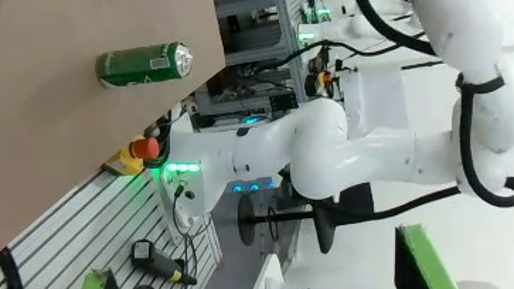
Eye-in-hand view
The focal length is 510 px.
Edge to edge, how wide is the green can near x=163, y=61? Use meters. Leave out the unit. 0.049
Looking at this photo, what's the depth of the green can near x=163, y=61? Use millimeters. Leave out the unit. 678
